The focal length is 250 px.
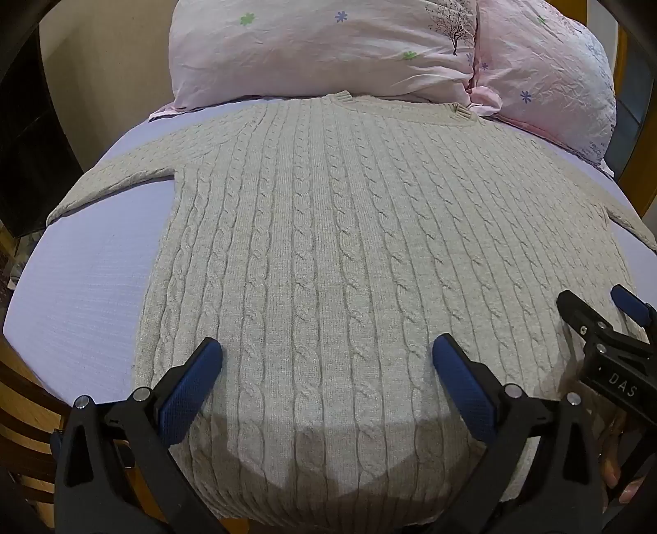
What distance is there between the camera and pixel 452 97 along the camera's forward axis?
29.7 centimetres

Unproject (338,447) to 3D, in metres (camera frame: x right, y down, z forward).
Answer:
(0.004, 0.066, 0.078)

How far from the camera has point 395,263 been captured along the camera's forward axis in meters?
0.129

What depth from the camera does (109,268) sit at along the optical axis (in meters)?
0.137

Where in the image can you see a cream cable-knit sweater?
(329, 230)

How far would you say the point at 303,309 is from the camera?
11.3cm

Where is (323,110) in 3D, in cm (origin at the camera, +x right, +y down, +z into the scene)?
(-0.6, -18.3, 25.4)

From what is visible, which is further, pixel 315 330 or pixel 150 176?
pixel 150 176

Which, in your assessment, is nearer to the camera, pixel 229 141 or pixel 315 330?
pixel 315 330

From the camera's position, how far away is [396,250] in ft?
0.438

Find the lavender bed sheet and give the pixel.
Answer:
[90, 296]

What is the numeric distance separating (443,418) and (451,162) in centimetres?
20.2

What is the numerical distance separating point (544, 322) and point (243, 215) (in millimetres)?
193

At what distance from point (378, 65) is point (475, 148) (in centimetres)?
18.6

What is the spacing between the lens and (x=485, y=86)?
0.292 meters

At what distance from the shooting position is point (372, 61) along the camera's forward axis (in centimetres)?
26.4

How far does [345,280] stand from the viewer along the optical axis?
0.404 ft

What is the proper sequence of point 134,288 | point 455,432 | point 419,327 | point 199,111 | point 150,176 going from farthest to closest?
point 199,111, point 150,176, point 134,288, point 419,327, point 455,432

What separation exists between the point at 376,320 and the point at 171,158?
9.69 inches
